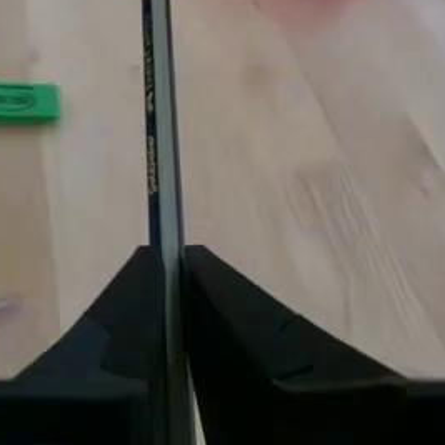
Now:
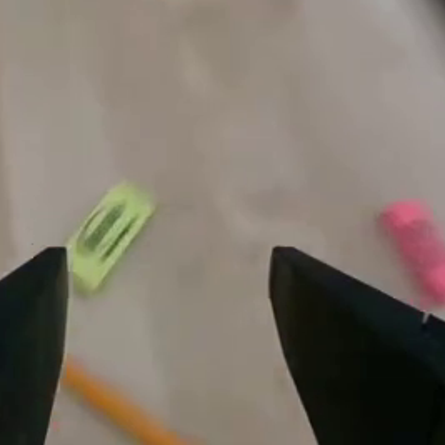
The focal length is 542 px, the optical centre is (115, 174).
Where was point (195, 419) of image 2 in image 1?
out of view
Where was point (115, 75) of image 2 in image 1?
hidden
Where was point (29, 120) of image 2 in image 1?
hidden
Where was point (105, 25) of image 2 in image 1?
[196, 211]
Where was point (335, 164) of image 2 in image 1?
out of view
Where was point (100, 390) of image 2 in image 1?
out of view
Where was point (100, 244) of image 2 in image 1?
out of view
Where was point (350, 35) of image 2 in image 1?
out of view
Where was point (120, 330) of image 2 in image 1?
out of view
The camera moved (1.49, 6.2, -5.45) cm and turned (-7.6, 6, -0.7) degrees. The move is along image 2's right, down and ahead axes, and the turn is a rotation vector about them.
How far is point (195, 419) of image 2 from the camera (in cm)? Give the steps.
In image 1: out of view, so can't triangulate
Depth by eye ≈ 19.4 cm
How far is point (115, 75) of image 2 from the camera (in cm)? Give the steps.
In image 1: hidden, so can't triangulate
Depth by eye ≈ 26.2 cm
